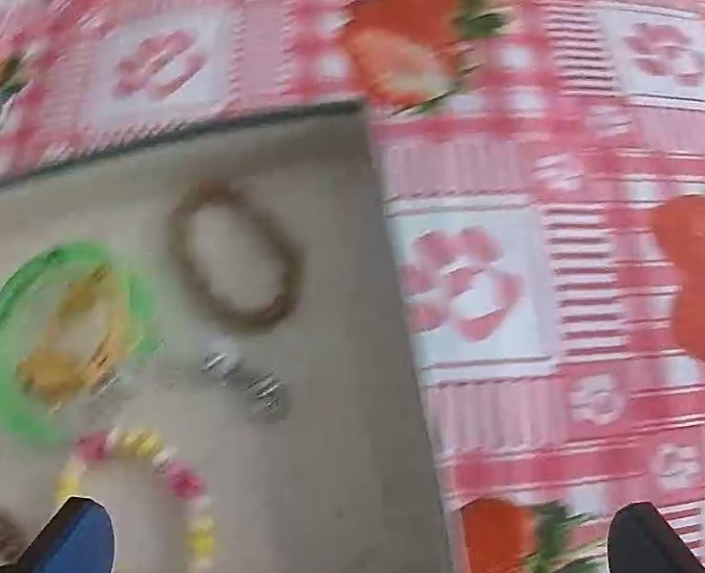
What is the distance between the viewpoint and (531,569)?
0.597 feet

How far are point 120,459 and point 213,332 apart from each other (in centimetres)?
5.8

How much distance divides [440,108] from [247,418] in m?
0.15

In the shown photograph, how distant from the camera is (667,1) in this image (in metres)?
0.27

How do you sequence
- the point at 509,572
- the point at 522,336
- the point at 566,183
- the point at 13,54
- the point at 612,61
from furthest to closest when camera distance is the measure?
the point at 13,54 → the point at 612,61 → the point at 566,183 → the point at 522,336 → the point at 509,572

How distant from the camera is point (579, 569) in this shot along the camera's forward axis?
181 millimetres

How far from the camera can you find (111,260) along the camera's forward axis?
0.21 meters

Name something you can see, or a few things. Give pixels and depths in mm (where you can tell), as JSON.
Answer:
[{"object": "pale tray", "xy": [336, 526], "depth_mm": 187}, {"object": "brown braided bracelet", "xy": [236, 252]}, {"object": "beaded bracelet", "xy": [168, 523]}, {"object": "green bangle", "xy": [62, 338]}]

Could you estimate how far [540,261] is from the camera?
22.1 centimetres

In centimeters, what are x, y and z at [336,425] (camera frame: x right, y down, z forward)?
(-0.6, 4.7, 19.9)

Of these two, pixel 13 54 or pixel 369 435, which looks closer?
pixel 369 435

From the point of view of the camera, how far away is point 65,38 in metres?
0.28

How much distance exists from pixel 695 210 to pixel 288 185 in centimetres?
17.5

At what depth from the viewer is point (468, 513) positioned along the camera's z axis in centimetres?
19.0

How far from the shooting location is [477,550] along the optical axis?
0.609ft

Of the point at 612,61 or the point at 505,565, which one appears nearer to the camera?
the point at 505,565

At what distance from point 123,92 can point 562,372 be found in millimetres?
233

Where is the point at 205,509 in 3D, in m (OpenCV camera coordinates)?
(-0.050, 0.075, 0.186)
